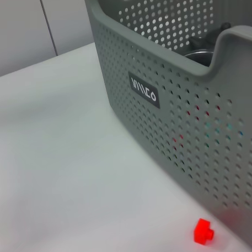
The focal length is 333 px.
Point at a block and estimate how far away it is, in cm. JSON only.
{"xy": [204, 231], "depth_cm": 28.7}
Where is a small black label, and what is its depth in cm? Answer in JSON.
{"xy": [143, 95], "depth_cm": 32.1}
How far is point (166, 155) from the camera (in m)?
0.332
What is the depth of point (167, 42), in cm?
50.2
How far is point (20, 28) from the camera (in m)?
0.652
